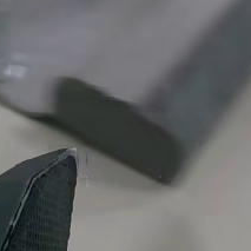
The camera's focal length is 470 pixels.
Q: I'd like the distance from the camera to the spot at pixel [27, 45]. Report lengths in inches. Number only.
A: 7.9
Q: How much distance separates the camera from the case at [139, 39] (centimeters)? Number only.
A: 20.3
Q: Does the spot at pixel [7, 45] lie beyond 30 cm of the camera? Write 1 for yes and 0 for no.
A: 0
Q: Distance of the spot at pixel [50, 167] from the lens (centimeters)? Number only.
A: 8.7
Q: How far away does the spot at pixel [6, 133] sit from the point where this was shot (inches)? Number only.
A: 6.6
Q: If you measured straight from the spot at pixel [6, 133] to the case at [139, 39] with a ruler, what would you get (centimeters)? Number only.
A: 7.2
